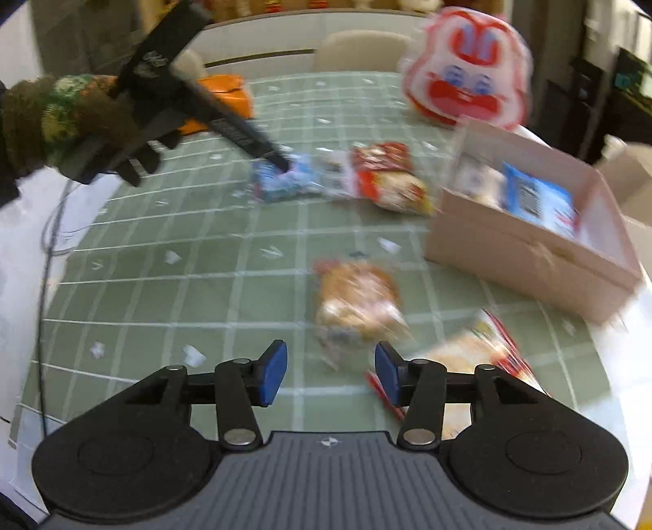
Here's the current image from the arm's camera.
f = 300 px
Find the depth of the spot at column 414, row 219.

About 282 millimetres.

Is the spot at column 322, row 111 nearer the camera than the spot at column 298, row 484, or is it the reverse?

The spot at column 298, row 484.

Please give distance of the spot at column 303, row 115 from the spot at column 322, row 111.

About 35 millimetres.

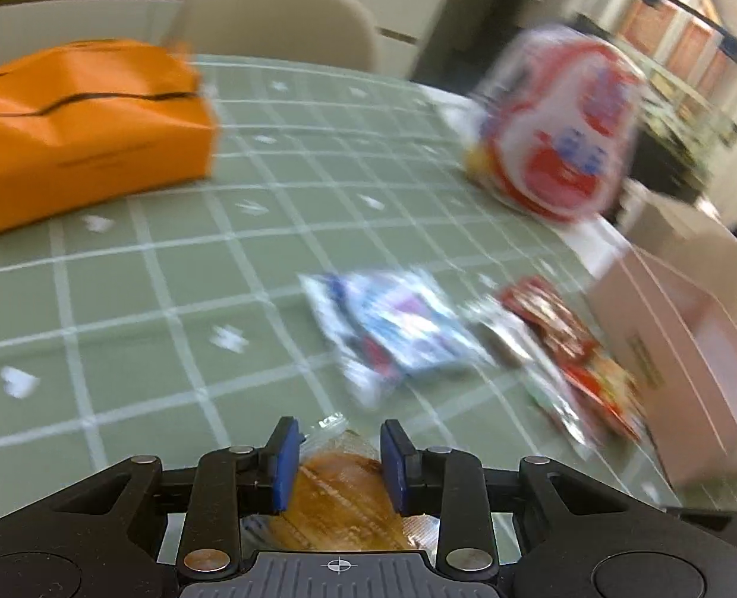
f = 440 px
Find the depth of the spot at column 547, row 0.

About 1843 millimetres.

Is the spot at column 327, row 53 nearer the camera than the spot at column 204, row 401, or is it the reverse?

The spot at column 204, row 401.

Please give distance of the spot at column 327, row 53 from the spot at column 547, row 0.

About 1924 millimetres.

